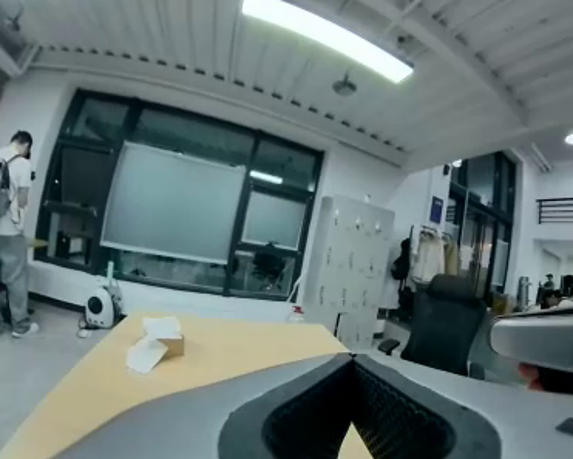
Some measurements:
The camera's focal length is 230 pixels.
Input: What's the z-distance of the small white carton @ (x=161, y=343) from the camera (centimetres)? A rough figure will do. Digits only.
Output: 71
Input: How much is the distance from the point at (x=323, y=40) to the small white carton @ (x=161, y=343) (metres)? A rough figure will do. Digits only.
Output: 1.78
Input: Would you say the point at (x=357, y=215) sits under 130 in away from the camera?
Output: Yes
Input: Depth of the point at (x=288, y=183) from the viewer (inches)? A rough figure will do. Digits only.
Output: 127
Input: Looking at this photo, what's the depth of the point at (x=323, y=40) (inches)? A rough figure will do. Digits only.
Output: 50
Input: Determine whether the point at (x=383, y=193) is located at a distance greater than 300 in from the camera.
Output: No
